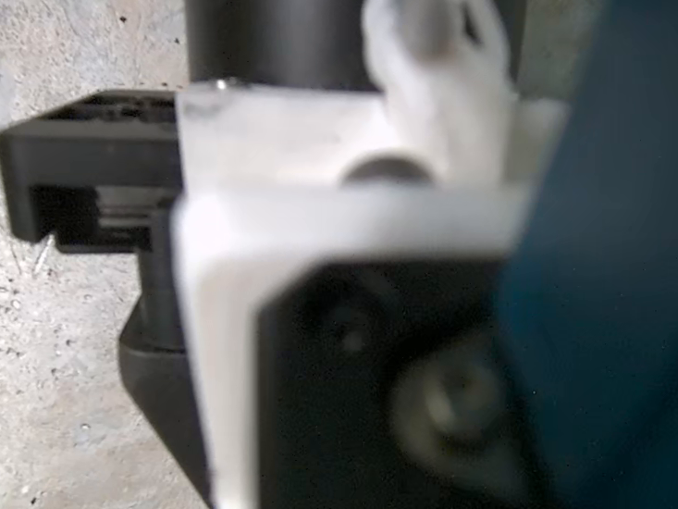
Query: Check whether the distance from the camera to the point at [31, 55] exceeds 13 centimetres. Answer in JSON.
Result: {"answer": true}
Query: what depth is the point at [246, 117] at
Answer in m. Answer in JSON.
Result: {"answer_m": 0.077}
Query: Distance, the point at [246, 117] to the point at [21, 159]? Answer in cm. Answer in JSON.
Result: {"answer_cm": 3.2}
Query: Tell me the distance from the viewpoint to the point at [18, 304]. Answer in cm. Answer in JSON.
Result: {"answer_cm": 17.8}
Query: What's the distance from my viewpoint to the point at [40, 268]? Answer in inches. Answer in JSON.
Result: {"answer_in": 7.1}
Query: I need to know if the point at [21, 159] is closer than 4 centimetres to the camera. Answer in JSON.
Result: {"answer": false}
